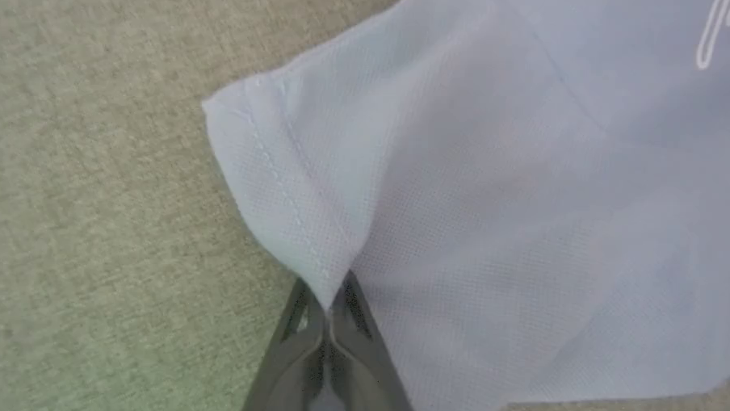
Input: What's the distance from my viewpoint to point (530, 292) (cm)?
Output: 10.8 centimetres
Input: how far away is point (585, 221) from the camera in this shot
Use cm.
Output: 11.6 centimetres
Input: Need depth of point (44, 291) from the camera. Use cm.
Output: 9.5 centimetres
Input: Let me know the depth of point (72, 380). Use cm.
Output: 9.2 centimetres
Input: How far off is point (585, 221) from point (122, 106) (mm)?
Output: 134 millimetres
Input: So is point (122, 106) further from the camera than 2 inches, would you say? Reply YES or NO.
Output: YES
